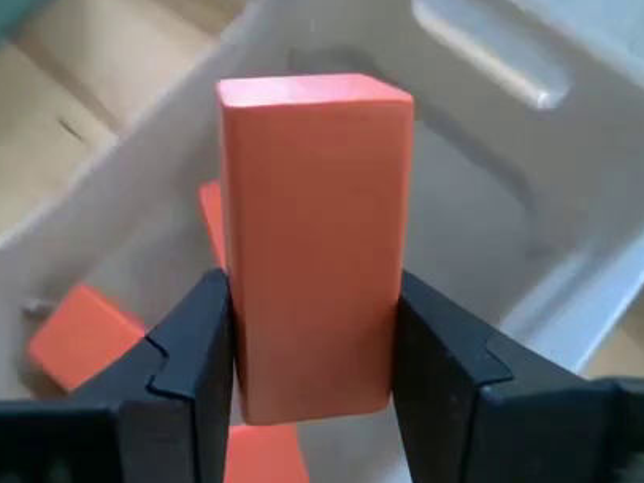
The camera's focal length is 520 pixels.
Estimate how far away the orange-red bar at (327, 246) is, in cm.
8.4
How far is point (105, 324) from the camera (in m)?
0.17
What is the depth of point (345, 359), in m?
0.09
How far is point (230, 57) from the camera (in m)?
0.18
